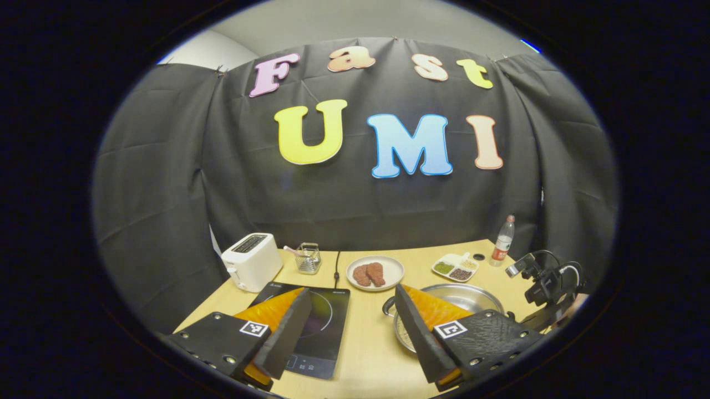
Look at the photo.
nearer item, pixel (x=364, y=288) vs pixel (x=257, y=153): Pixel (x=364, y=288).
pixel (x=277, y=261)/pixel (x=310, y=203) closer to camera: Pixel (x=277, y=261).
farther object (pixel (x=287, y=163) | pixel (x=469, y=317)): Pixel (x=287, y=163).
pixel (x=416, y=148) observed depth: 29in.
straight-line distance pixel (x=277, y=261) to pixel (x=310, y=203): 14in.
